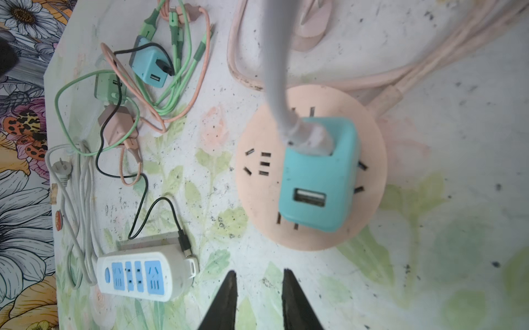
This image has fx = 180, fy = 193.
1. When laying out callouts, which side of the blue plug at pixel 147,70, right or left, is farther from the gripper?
left
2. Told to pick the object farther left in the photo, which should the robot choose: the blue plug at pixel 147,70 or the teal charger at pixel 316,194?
the blue plug
